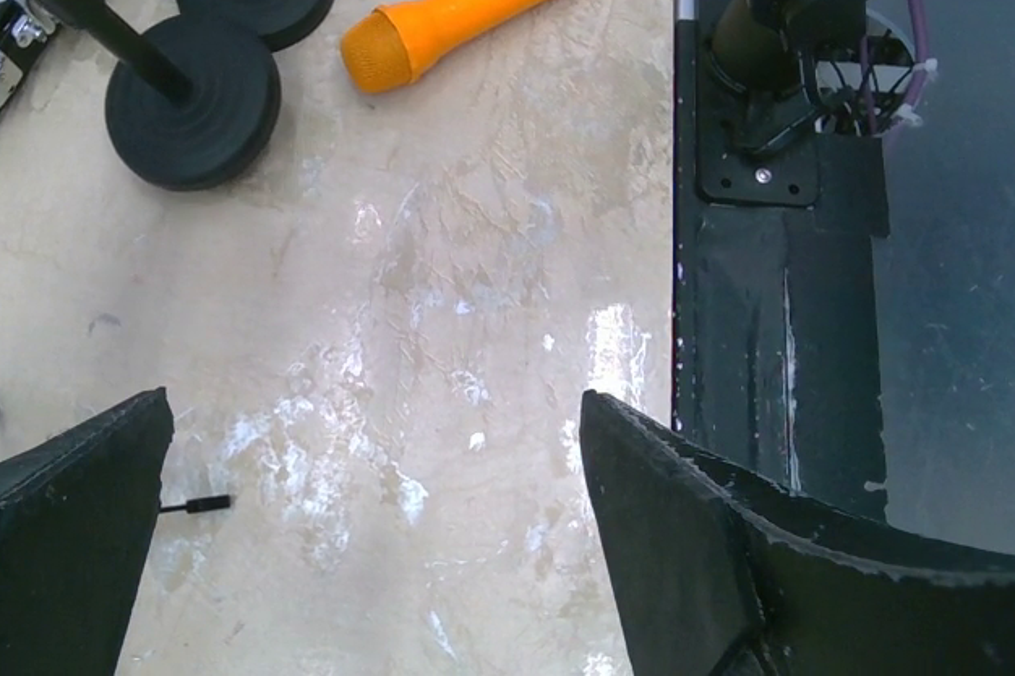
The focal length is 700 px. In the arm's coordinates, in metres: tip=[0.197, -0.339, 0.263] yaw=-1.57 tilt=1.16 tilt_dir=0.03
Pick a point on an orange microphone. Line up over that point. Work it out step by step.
Orange microphone: pixel (407, 34)
Going straight down, the gripper lands at: (420, 477)
Error right in the image ≈ -0.004 m
Error up in the image ≈ 0.250 m
Image right, in the arm's axes = (cos(yaw), sin(yaw)) = (cos(-1.57), sin(-1.57)) = (0.001, -1.000)
Image up, in the arm's axes = (-sin(yaw), cos(yaw)) = (1.000, 0.001)
Move = error right × image right + error up × image up = -0.004 × (0.001, -1.000) + 0.250 × (1.000, 0.001) = (0.250, 0.004) m
Goal = tip + move = (0.197, -0.339) + (0.250, 0.004) = (0.447, -0.335) m
Length of the move = √(0.250² + 0.004²) = 0.250 m
Lined up before the move (within 0.02 m)? 0.250 ≥ 0.02, so no
